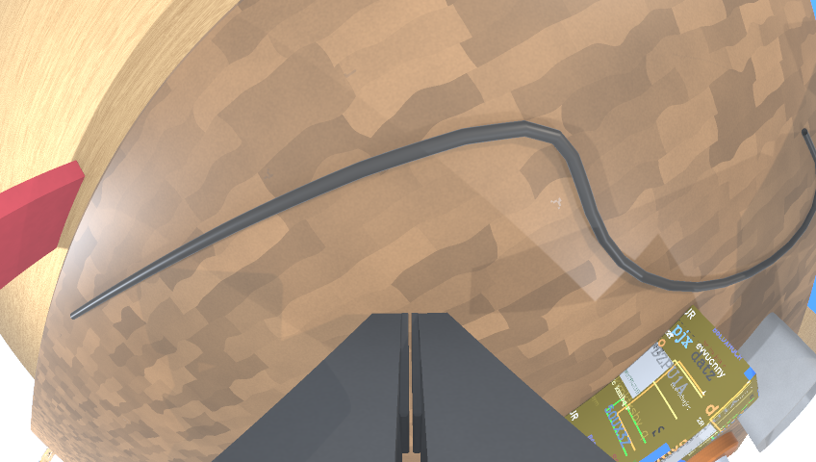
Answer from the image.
How far to go forward till I'm level with the surface at (207, 163)? Answer in centimeters. No need to be exact. Digits only.

1

From the fingertips, how far forward (along the gripper axis) is the surface at (675, 98)? Answer in centimeters. No need to be exact. Digits only.

1

Which way is the box @ (671, 397) from the gripper, left or right?

right

How far vertically does the box @ (671, 397) sit from the gripper's forward line, in the gripper's own frame? Answer in centimeters. No need to be exact. Digits only. Use signs: + is down.

3

For the fingers to point straight at the surface at (675, 98), how much horizontal and vertical travel is needed? Answer in centimeters. No need to be exact. Digits only. Count left and down as positive.

-8, -7

Could you work out the full three-part move from my fingertips to the surface at (737, 348)? Answer in centimeters. No need to be exact. Digits only. Use signs: + is left and down and forward.

-20, 5, 1

